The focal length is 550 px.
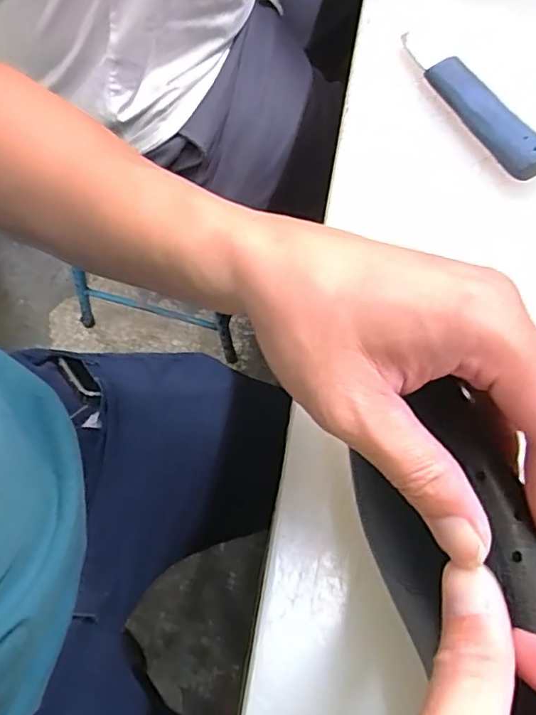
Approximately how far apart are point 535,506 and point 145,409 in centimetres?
33.4

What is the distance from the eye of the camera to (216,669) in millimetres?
924

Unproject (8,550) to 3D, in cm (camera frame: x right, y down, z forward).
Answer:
(-13.3, 9.9, 28.3)

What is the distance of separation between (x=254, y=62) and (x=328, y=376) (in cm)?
50.9

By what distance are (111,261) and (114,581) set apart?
27.4cm

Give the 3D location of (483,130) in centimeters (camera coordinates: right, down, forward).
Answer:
(15.5, -16.4, 39.9)

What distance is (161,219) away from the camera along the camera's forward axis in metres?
0.236

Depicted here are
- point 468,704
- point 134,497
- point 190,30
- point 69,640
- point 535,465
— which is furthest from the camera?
point 190,30

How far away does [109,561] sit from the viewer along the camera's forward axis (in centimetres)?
41.8

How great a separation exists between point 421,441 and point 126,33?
455 millimetres

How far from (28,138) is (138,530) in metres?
0.305

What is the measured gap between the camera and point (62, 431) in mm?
394

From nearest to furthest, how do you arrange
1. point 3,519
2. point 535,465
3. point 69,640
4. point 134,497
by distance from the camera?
point 535,465 < point 3,519 < point 69,640 < point 134,497

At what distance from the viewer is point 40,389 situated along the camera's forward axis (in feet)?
1.378

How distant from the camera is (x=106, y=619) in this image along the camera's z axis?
41.8 cm

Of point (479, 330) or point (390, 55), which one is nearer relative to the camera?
point (479, 330)

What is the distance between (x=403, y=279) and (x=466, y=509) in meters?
0.083

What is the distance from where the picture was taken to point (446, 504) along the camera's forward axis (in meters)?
0.199

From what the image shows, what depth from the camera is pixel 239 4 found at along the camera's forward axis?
1.756 feet

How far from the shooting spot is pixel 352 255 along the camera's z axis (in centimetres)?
20.0

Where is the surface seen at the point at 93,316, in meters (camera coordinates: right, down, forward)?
(-0.354, -0.083, 1.109)

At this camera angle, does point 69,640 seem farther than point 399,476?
Yes

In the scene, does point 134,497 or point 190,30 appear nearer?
point 134,497
